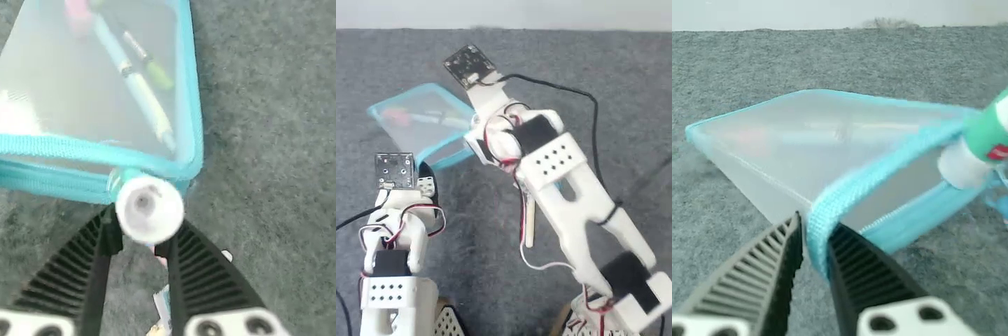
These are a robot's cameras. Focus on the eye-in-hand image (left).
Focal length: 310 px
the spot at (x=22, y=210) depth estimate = 0.244 meters
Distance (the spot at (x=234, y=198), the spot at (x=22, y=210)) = 0.169 meters
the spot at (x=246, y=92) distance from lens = 0.283 meters
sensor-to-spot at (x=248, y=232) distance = 0.259 meters
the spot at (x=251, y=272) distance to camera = 0.254 meters
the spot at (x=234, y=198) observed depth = 0.263 meters
